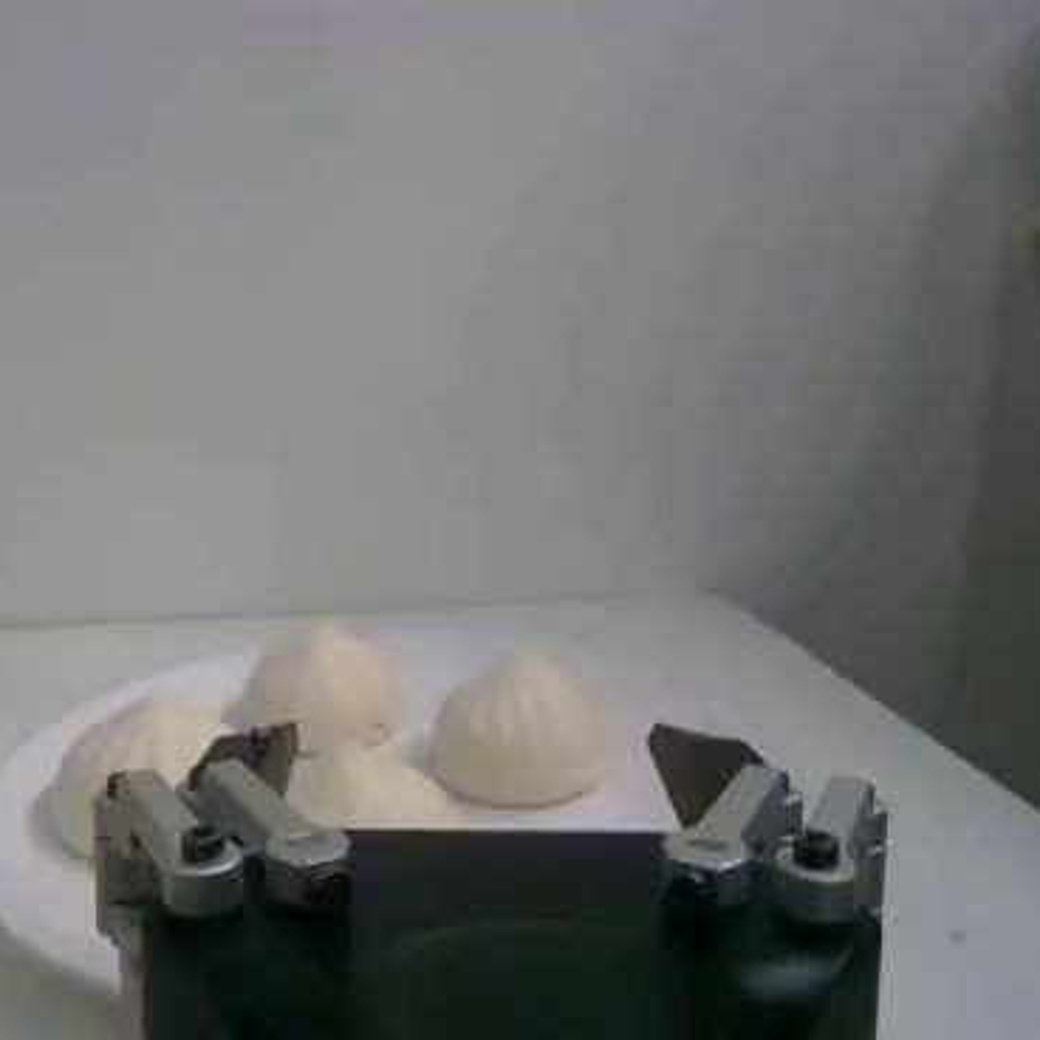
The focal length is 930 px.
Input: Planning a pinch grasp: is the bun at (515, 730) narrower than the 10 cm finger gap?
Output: yep
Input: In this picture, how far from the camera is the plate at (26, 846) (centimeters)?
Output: ~33.5 cm
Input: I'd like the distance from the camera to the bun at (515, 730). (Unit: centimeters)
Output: ~37.8 cm
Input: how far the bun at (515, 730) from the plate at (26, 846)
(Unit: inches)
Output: ~7.5 in
